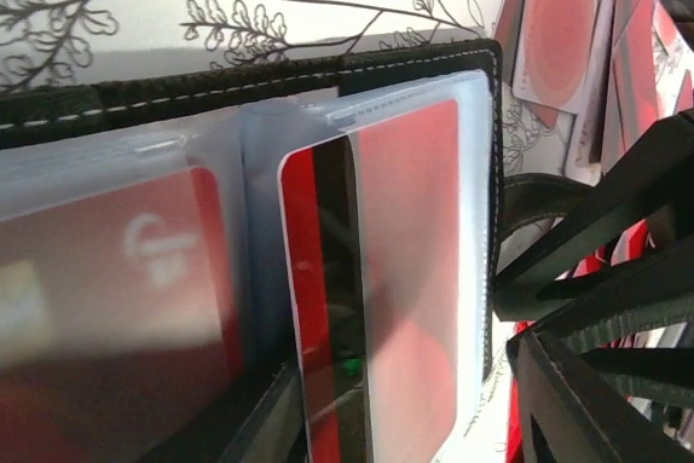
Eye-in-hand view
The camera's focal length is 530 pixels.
the wallet at (166, 227) left/right of gripper: left
the red card at (69, 353) from fingertips, gripper axes: left by 40 millimetres, up by 29 millimetres, back by 28 millimetres
wrist cam up-down from the tool axis to the wallet at (166, 227): up by 38 millimetres
camera depth of the wallet at (166, 227): 65 millimetres
